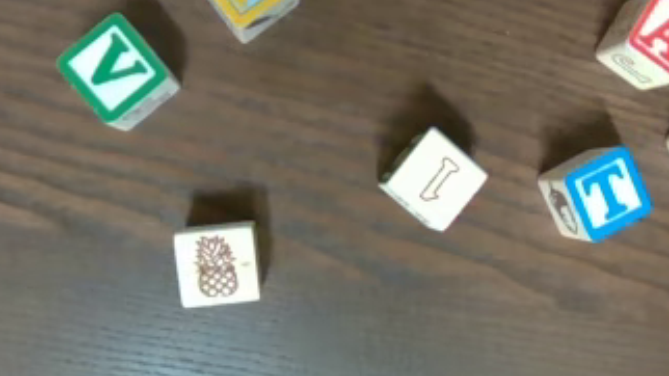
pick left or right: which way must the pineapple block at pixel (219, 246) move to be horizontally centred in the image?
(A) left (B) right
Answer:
B
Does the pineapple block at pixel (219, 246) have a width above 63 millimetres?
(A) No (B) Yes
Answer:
A
